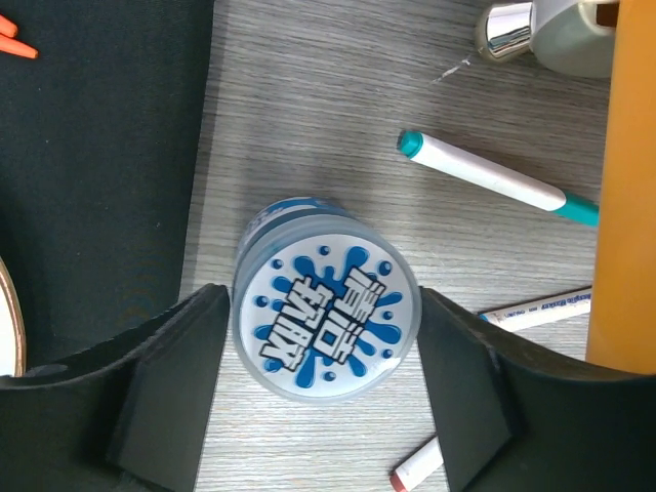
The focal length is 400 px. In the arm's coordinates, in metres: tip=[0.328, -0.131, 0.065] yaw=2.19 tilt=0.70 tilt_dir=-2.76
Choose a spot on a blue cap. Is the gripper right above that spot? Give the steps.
Blue cap: at (411, 140)
Going straight down, the gripper lands at: (320, 297)
Gap right in the image ≈ 0.050 m
Gap up in the image ≈ 0.059 m
Image right, in the arm's axes = (cos(yaw), sin(yaw)) = (cos(2.19), sin(2.19)) = (-0.580, 0.814)
Image up, in the arm's axes = (-sin(yaw), cos(yaw)) = (-0.814, -0.580)
Move = gap right × image right + gap up × image up = 0.050 × (-0.580, 0.814) + 0.059 × (-0.814, -0.580) = (-0.077, 0.006) m
New position = tip + move = (0.328, -0.131) + (-0.077, 0.006) = (0.251, -0.125) m
Length of the move = √((-0.077)² + 0.006²) = 0.077 m
Lined up (within 0.02 m)? 0.077 ≥ 0.02, so no
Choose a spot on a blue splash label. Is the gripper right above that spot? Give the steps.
Blue splash label: at (326, 312)
Going straight down, the gripper lands at: (320, 297)
Gap right in the image ≈ -0.003 m
Gap up in the image ≈ 0.005 m, ignoring height (the point only appears below the landing spot because of the viewpoint)
Image right, in the arm's axes = (cos(yaw), sin(yaw)) = (cos(2.19), sin(2.19)) = (-0.580, 0.814)
Image up, in the arm's axes = (-sin(yaw), cos(yaw)) = (-0.814, -0.580)
Move = gap right × image right + gap up × image up = -0.003 × (-0.580, 0.814) + 0.005 × (-0.814, -0.580) = (-0.002, -0.005) m
New position = tip + move = (0.328, -0.131) + (-0.002, -0.005) = (0.326, -0.136) m
Length of the move = √((-0.002)² + (-0.005)²) = 0.005 m
Lined up (within 0.02 m)? 0.005 < 0.02, so yes
